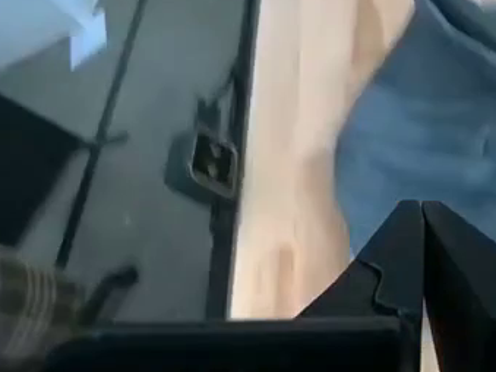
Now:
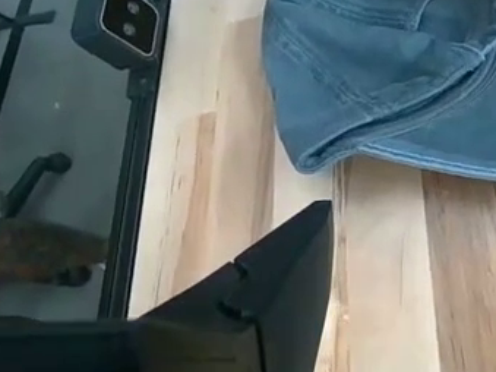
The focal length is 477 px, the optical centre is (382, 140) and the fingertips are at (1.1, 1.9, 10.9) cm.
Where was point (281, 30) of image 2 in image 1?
[352, 164]
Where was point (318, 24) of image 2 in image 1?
[386, 156]
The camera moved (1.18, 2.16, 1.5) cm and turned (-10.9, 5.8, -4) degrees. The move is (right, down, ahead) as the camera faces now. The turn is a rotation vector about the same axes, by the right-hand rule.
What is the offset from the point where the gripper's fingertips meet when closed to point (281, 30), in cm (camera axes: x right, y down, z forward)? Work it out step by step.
Same point in image 1: (352, 164)
Lens distortion: small
Without the rotation = (352, 164) rotated by (10.9, -5.8, 4) degrees = (304, 69)
Disparity in y = 69 - 30 = 39 px
Pixels from centre = 69 - 140 = -71 px
Depth = (focal length * move down - pixels from centre * move ahead) / disparity = (477 * 2.16 - (-71) * 1.5) / 39 = (1030.32 - (-106.5)) / 39 = 1136.82 / 39 = 29.1 cm
Right of the camera = (x - centre x) * depth / focal length = (281 - 382) * 29.1 / 477 = -6.2 cm
Down from the camera = (y - centre y) * depth / focal length = (30 - 140) * 29.1 / 477 = -6.7 cm
Offset = (right, down, depth) - fingertips = (-6.2, -6.7, 29.1) - (1.1, 1.9, 10.9) = (-7.3, -8.6, 18.2) cm
Between the fingers? no
